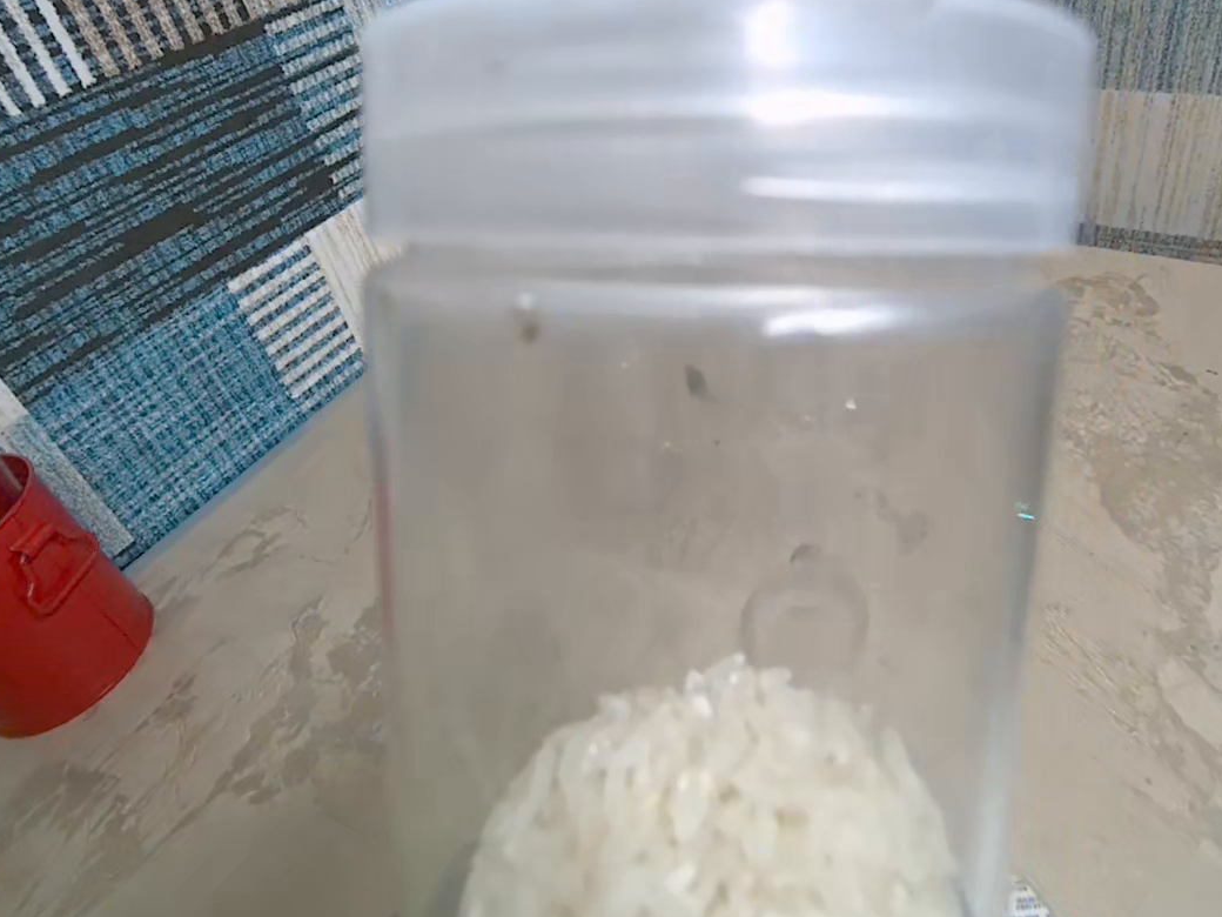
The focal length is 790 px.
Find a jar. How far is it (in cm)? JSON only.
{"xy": [680, 590], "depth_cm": 6.4}
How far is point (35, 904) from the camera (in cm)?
35.5
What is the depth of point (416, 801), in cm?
6.7
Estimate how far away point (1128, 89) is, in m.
0.60
